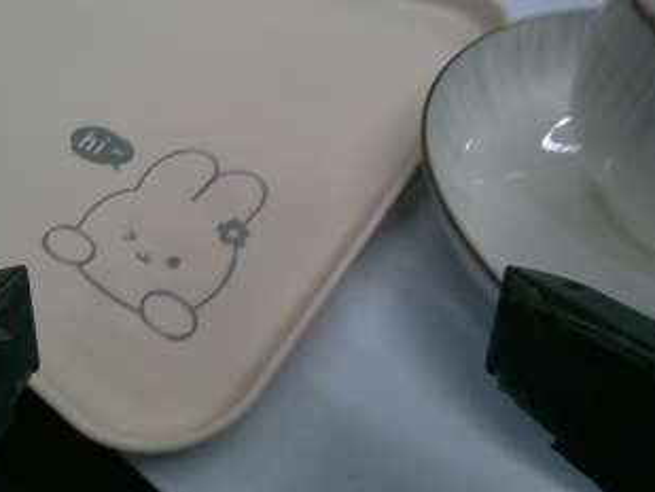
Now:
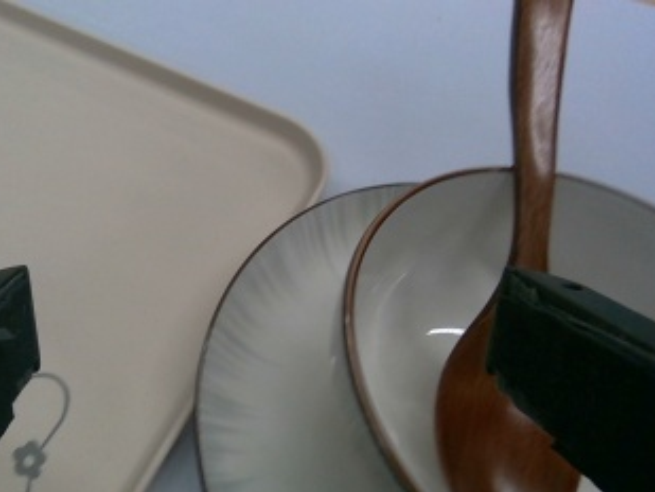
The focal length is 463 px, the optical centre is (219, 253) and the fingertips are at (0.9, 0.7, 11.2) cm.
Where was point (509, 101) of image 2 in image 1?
out of view
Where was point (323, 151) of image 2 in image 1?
[502, 10]
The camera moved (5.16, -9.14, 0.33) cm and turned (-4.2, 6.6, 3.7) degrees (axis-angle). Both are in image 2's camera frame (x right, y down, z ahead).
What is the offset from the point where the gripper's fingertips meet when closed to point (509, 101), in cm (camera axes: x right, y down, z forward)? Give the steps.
Match in image 1: out of view, so can't triangulate
Depth by eye ~ 13.9 cm
Right of the camera = (x - centre x) * depth / focal length = (509 - 219) * 13.9 / 463 = 8.7 cm
Down from the camera = (y - centre y) * depth / focal length = (101 - 253) * 13.9 / 463 = -4.6 cm
From the fingertips = (right, down, depth) - fingertips = (8.7, -4.6, 13.9) - (0.9, 0.7, 11.2) = (7.8, -5.3, 2.7) cm
Between the fingers? no
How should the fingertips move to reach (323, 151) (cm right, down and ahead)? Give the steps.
Match in image 1: (502, 10)
Lens distortion: small
Corrected for the turn = (502, 10) rotated by (4.2, -6.6, -3.7) degrees = (427, -35)
Parallax in y = -35 - 151 = -186 px
Pixels from centre = -35 - 253 = -288 px
Depth = (focal length * move down - pixels from centre * move ahead) / parallax = (463 * (-9.14) - (-288) * 0.33) / (-186) = (-4231.82 - (-95.04)) / (-186) = -4136.78 / (-186) = 22.2 cm
Right of the camera = (x - centre x) * depth / focal length = (323 - 219) * 22.2 / 463 = 5.0 cm
Down from the camera = (y - centre y) * depth / focal length = (151 - 253) * 22.2 / 463 = -4.9 cm
From the fingertips = (right, down, depth) - fingertips = (5.0, -4.9, 22.2) - (0.9, 0.7, 11.2) = (4.1, -5.6, 11.0) cm
Between the fingers? no
